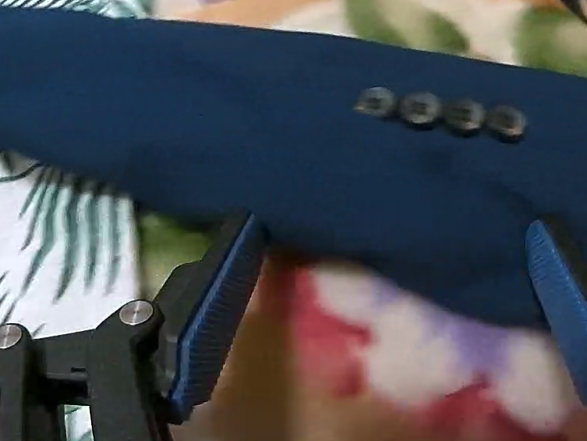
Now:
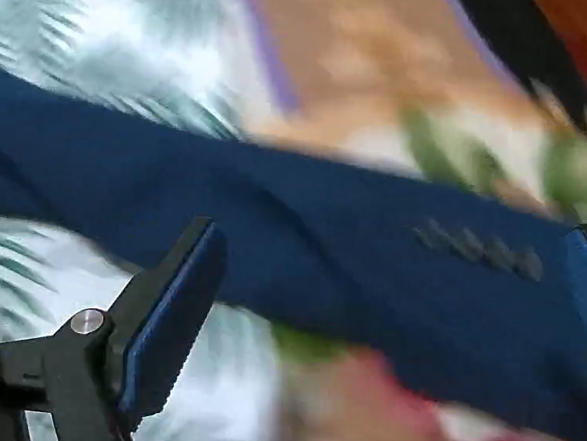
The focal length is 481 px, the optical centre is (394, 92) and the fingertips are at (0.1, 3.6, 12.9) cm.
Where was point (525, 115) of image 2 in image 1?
out of view
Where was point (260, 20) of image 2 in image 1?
out of view
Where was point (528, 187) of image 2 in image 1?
[502, 56]
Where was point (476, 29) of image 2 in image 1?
out of view
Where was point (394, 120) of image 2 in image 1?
out of view
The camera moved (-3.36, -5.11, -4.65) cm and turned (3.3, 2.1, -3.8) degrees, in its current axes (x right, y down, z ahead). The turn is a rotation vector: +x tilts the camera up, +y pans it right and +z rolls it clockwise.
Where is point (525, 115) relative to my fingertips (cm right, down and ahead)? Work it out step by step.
Match in image 1: out of view, so can't triangulate
Depth ≈ 29.5 cm
Right of the camera ≈ 8.3 cm
Down from the camera ≈ 1.4 cm
From the fingertips = (right, down, depth) − fingertips = (8.3, 1.4, 29.5) − (0.1, 3.6, 12.9) = (8.2, -2.2, 16.6) cm
If I closed now, would that point be between the fingertips? no
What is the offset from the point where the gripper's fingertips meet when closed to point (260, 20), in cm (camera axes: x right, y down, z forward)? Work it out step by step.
Match in image 1: out of view, so can't triangulate
Depth ≈ 30.8 cm
Right of the camera ≈ -8.8 cm
Down from the camera ≈ -4.7 cm
From the fingertips = (right, down, depth) − fingertips = (-8.8, -4.7, 30.8) − (0.1, 3.6, 12.9) = (-8.9, -8.3, 17.9) cm
If I closed now, would that point be between the fingertips? no
